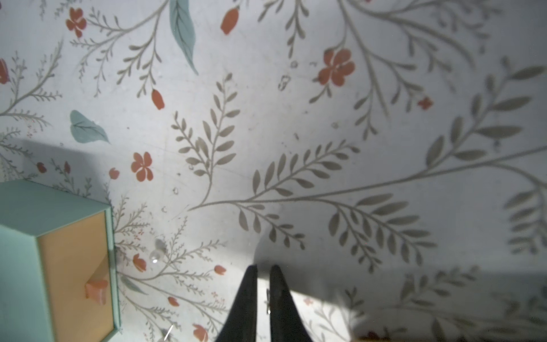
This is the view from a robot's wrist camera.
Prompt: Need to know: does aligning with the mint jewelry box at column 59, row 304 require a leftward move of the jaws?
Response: yes

